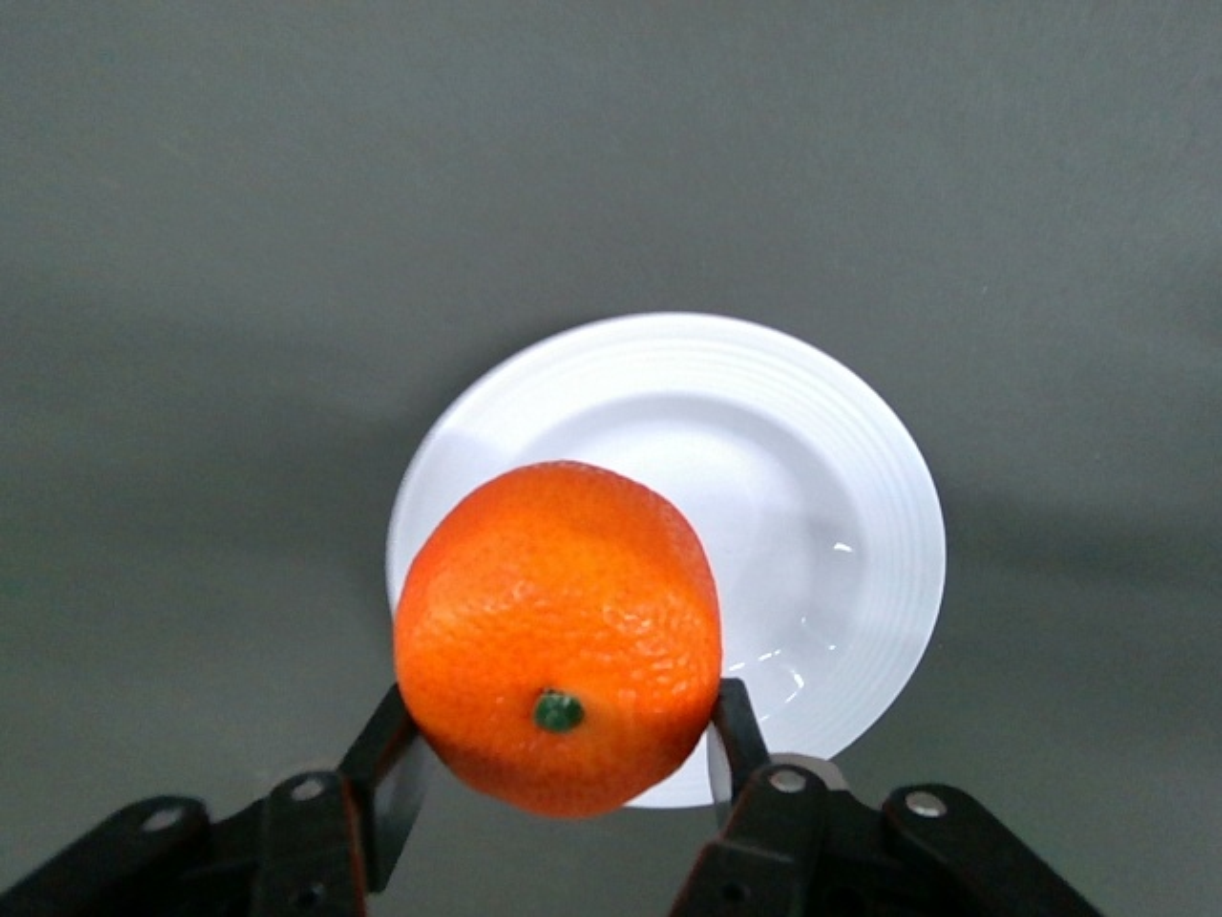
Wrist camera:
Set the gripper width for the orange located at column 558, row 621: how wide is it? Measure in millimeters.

Approx. 64 millimeters

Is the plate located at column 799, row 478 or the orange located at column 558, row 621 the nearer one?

The orange

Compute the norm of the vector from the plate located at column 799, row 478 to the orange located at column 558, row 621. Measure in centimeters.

Approx. 19.4 centimeters

